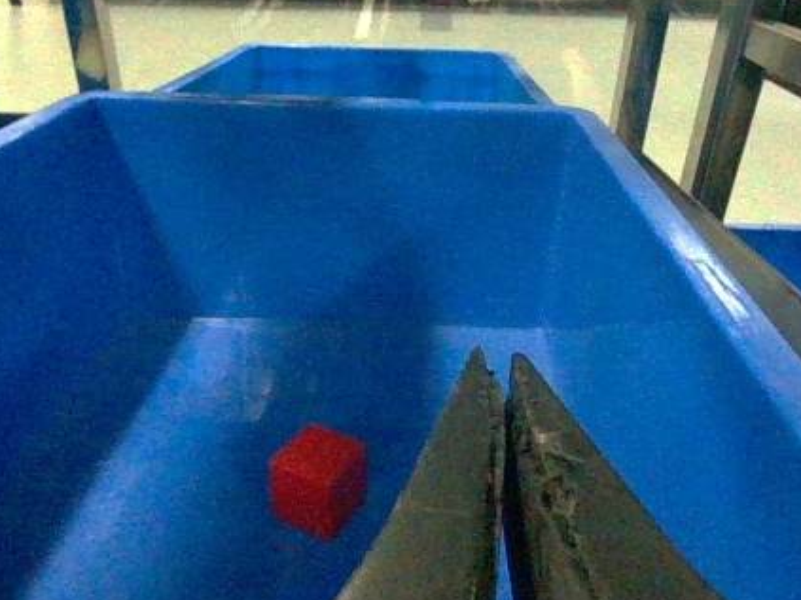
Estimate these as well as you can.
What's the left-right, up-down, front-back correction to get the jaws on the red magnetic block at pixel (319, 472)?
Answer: Left 0.07 m, down 0.22 m and forward 0.17 m.
